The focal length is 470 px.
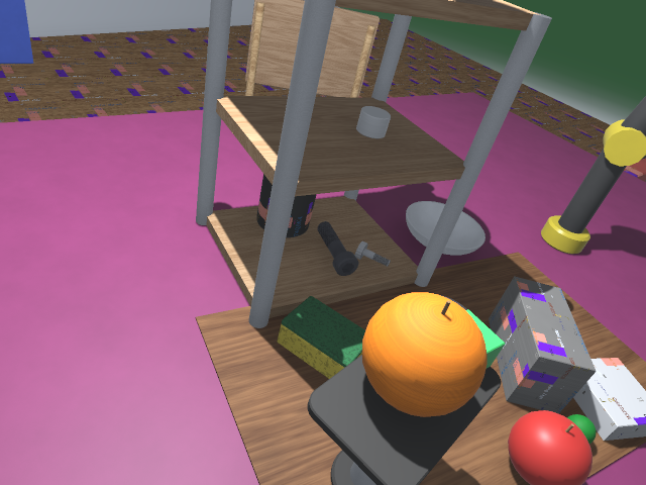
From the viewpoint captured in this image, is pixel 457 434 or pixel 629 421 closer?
pixel 457 434

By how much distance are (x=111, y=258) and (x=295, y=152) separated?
0.986 feet

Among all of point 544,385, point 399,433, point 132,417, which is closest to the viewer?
point 399,433

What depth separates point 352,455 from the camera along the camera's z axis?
28.8cm

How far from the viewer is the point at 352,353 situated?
0.479 meters

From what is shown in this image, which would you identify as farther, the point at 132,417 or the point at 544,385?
the point at 544,385

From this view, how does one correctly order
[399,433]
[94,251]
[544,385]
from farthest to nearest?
[94,251] > [544,385] > [399,433]

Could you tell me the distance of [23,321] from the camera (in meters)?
0.470

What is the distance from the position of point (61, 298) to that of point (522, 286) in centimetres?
52.0

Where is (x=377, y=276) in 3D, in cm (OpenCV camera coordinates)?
(7.1, 4.4, 61.9)

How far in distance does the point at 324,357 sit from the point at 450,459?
0.500 ft

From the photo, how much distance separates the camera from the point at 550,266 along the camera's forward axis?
76.7cm

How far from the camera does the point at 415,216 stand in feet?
2.510

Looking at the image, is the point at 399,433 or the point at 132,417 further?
the point at 132,417

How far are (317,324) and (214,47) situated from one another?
31.8 centimetres

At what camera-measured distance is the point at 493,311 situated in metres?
0.613

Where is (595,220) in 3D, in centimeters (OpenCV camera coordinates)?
(54.1, -4.3, 93.9)

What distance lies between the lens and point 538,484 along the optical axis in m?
0.419

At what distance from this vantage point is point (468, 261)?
0.727 meters

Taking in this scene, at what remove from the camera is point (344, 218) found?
71.3 centimetres

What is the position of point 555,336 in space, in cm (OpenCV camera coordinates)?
(24.8, 10.0, 50.3)

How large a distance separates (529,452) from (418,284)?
0.267 m

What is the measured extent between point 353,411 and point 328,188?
222mm
